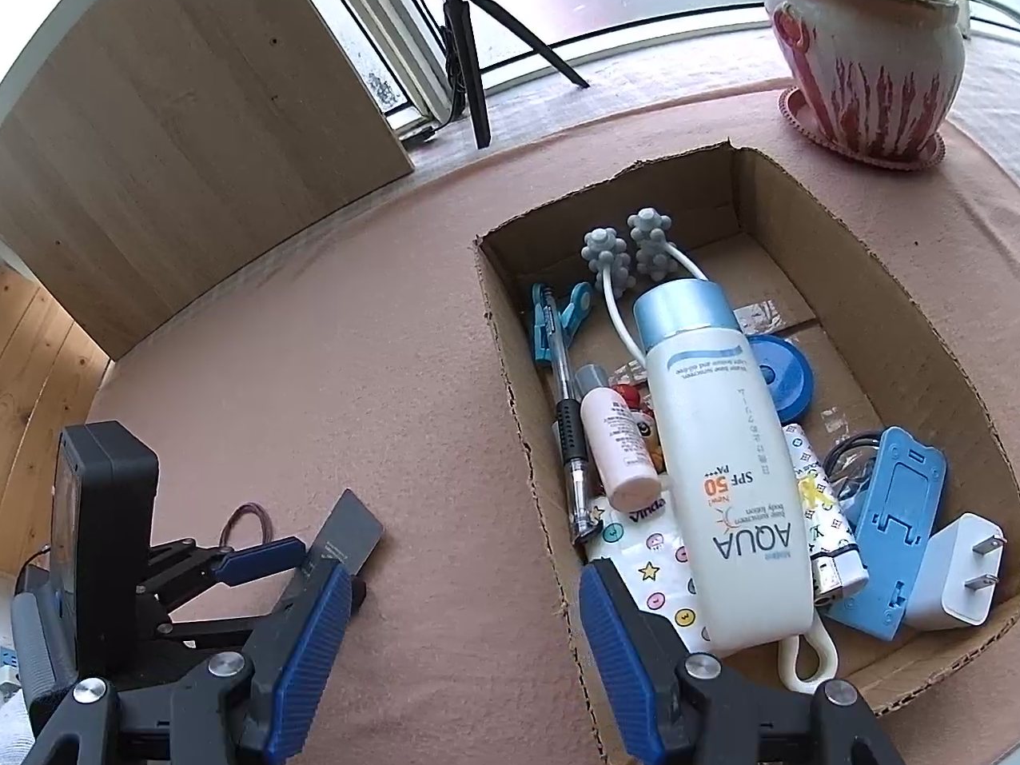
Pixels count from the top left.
right or left: where does the white handle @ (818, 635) have to go to get to the small pink bottle?
left
Would the small pink bottle be too wide for fingers opened to 0.009 meters? True or false?
True
Judging by depth from the camera, is the small pink bottle closer or farther than the wooden board @ (201, 119)?
closer
In the image, to move the wooden board @ (201, 119) to the cardboard box @ (786, 263), is the direction down or up?
down
Compared to the small pink bottle, does the cardboard box @ (786, 263) lie to the left or the right in this wrist-camera image?
right
Which way must the wooden board @ (201, 119) move to reach the white handle, left or right?
right
Does sliding the white handle across to the wooden board @ (201, 119) bring it closer to the camera or take it farther from the camera?
farther
